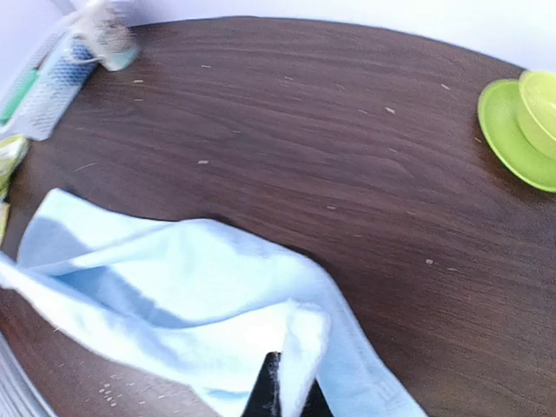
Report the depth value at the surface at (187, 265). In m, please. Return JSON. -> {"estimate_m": 0.285}
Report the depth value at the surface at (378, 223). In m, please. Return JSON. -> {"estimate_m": 0.265}
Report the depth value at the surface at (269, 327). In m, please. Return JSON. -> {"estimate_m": 0.238}
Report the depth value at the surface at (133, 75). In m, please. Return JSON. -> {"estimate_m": 0.451}
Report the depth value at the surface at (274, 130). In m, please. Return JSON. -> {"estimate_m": 0.329}
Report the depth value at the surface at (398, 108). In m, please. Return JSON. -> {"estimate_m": 0.305}
